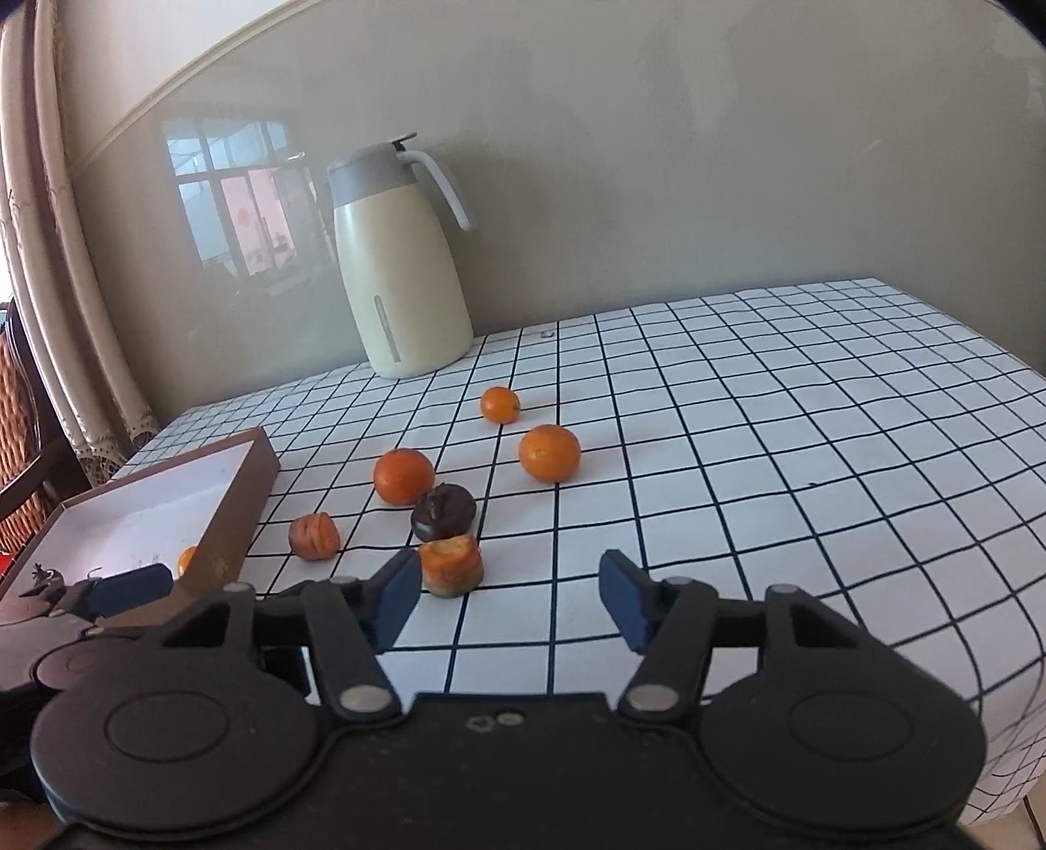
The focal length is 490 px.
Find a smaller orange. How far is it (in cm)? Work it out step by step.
Location: (550, 452)
Edge pixels: (524, 436), (576, 470)
Size in pixels = sqrt((576 - 524)^2 + (470 - 436)^2) = 62 px
Actual size: about 4.0 cm
Distance from the camera = focal length * actual size / size in pixels = 490 * 4.0 / 62 = 31.6 cm
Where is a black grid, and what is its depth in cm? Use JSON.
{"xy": [837, 441], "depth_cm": 27.3}
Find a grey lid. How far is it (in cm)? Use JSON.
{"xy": [372, 169], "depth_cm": 44.6}
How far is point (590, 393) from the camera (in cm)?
41.5
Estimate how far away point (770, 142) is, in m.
0.468
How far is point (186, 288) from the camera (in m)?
0.636
